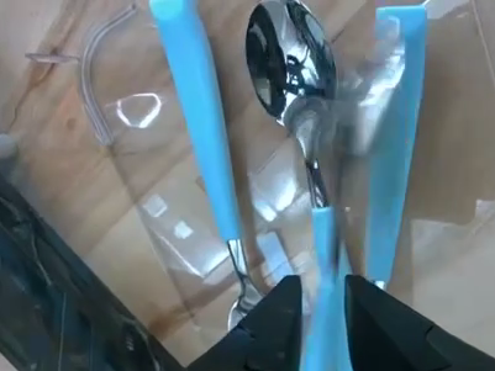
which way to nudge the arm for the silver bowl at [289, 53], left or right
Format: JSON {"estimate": "left"}
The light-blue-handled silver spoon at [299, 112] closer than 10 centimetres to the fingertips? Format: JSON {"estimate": true}
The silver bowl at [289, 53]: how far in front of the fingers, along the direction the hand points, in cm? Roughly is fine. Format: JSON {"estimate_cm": 4}
